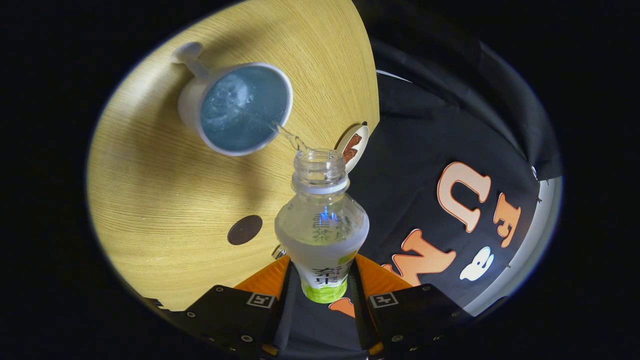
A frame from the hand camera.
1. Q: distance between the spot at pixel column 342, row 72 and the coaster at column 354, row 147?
292 millimeters.
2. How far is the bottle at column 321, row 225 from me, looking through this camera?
88 millimeters.
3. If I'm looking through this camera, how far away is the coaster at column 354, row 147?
511 millimeters.
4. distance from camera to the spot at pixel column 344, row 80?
276 millimeters.
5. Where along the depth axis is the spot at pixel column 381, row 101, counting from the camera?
783 millimeters.
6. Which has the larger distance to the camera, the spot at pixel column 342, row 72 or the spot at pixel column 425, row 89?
The spot at pixel column 425, row 89.
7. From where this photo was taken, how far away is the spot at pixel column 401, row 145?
703 millimeters.
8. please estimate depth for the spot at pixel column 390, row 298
63 millimeters.
